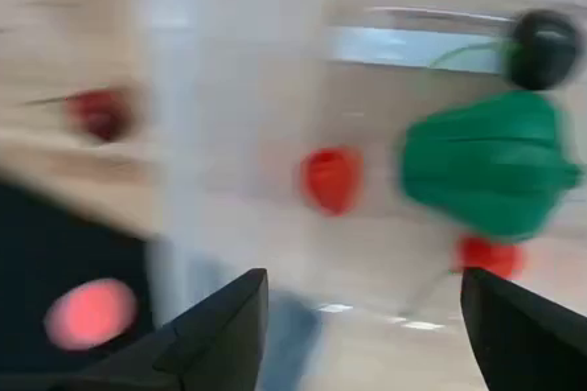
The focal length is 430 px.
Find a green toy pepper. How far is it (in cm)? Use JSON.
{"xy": [487, 167], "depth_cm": 12.7}
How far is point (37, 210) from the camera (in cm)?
22.3
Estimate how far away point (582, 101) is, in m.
0.154
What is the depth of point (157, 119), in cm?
19.3
